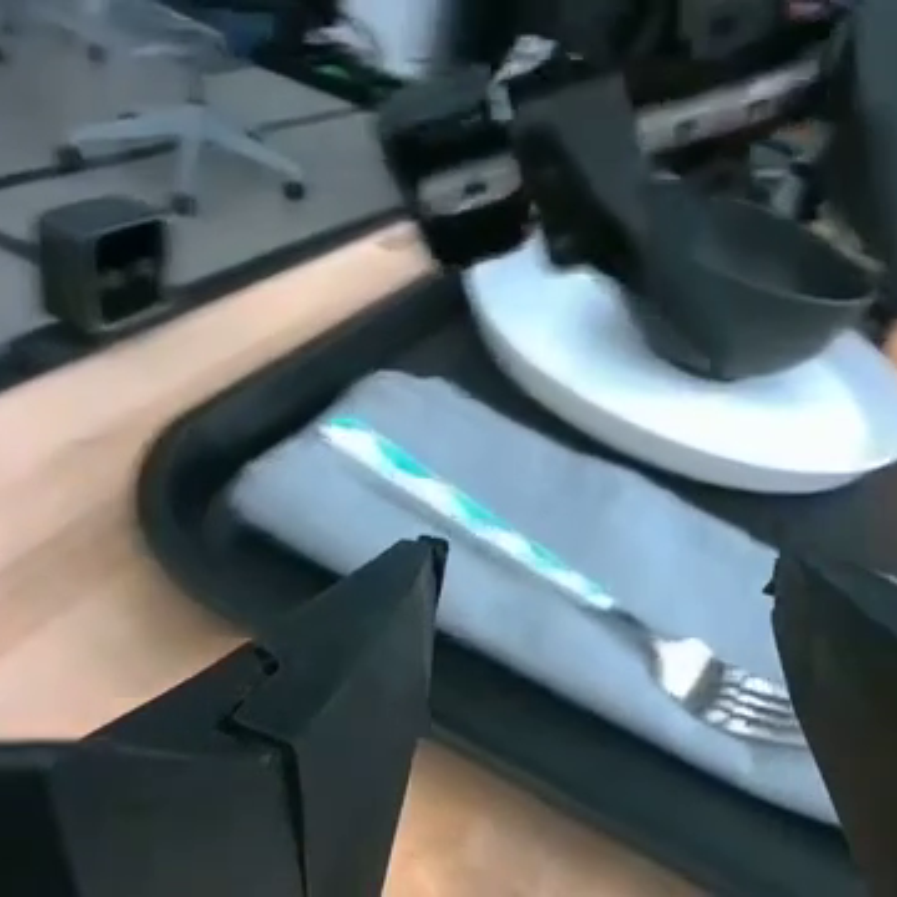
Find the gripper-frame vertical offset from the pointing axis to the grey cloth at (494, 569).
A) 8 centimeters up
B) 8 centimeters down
B
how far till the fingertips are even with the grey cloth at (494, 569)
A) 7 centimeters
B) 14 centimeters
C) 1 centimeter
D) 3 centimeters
B
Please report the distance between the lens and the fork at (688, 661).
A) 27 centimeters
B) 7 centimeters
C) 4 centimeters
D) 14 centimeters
A
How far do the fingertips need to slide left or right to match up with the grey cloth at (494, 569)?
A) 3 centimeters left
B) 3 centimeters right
A
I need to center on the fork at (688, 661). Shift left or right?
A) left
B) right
B
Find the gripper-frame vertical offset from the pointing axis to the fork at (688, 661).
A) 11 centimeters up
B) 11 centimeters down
B
